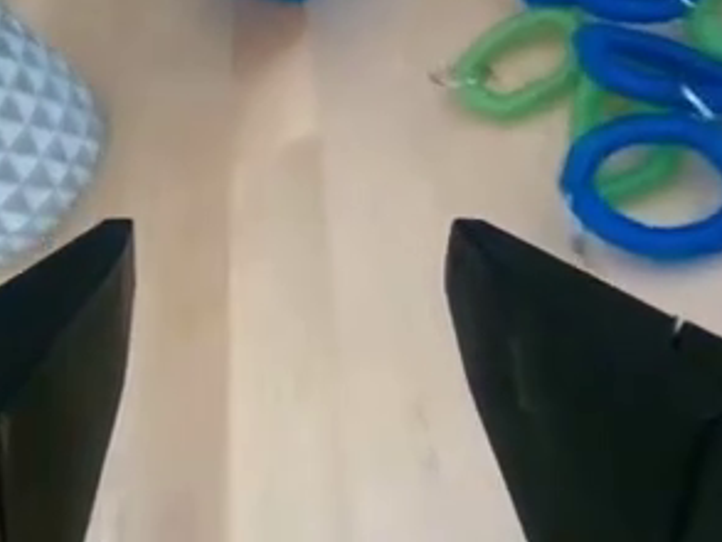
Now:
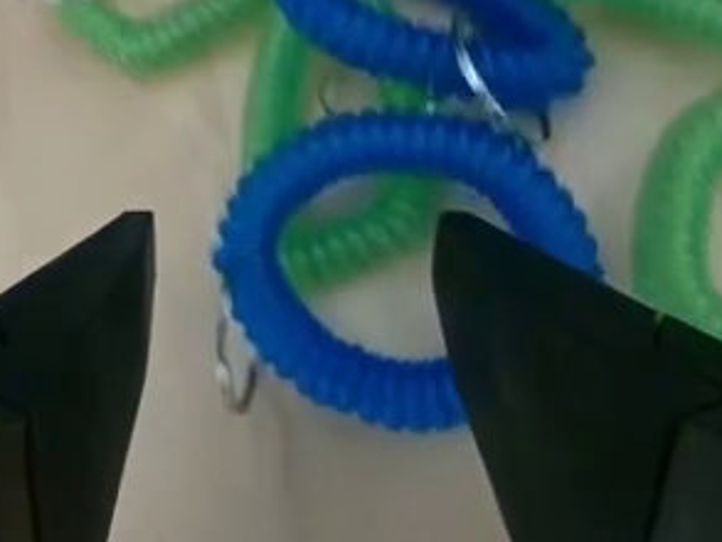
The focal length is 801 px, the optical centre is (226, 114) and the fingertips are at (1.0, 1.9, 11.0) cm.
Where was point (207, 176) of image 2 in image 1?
[547, 165]
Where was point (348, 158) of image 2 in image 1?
[631, 135]
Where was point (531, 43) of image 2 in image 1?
out of view
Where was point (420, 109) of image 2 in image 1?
[666, 114]
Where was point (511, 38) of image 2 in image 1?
[712, 81]
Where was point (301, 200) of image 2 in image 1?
[606, 156]
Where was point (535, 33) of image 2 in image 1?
out of view
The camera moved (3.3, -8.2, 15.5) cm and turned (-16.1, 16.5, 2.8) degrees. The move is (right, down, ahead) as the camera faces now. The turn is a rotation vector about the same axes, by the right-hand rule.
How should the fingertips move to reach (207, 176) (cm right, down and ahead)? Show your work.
In image 1: (547, 165)
Lens distortion: small
Without the rotation = (547, 165) rotated by (16.1, -16.5, -2.8) degrees = (301, -70)
Disparity in y = -70 - 176 = -246 px
Pixels from centre = -70 - 114 = -184 px
Depth = (focal length * move down - pixels from centre * move ahead) / disparity = (801 * (-8.2) - (-184) * 15.5) / (-246) = (-6568.2 - (-2852)) / (-246) = -3716.2 / (-246) = 15.1 cm
Right of the camera = (x - centre x) * depth / focal length = (207 - 226) * 15.1 / 801 = -0.4 cm
Down from the camera = (y - centre y) * depth / focal length = (176 - 114) * 15.1 / 801 = 1.2 cm
Offset = (right, down, depth) - fingertips = (-0.4, 1.2, 15.1) - (1.0, 1.9, 11.0) = (-1.4, -0.7, 4.1) cm
Between the fingers? no
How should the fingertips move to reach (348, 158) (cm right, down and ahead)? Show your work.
In image 1: (631, 135)
Lens distortion: small
Without the rotation = (631, 135) rotated by (16.1, -16.5, -2.8) degrees = (375, -101)
Disparity in y = -101 - 158 = -259 px
Pixels from centre = -101 - 114 = -215 px
Depth = (focal length * move down - pixels from centre * move ahead) / disparity = (801 * (-8.2) - (-215) * 15.5) / (-259) = (-6568.2 - (-3332.5)) / (-259) = -3235.7 / (-259) = 12.5 cm
Right of the camera = (x - centre x) * depth / focal length = (348 - 226) * 12.5 / 801 = 1.9 cm
Down from the camera = (y - centre y) * depth / focal length = (158 - 114) * 12.5 / 801 = 0.7 cm
Offset = (right, down, depth) - fingertips = (1.9, 0.7, 12.5) - (1.0, 1.9, 11.0) = (0.9, -1.2, 1.5) cm
Between the fingers? no
